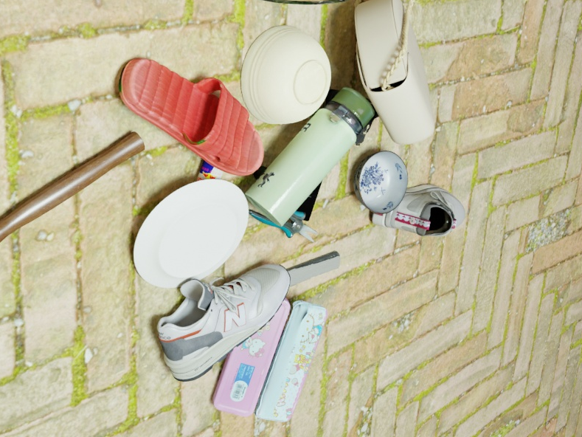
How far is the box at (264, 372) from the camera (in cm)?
113.6
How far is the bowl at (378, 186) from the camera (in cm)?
121.1
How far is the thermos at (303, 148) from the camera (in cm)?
102.4
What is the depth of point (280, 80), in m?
0.973
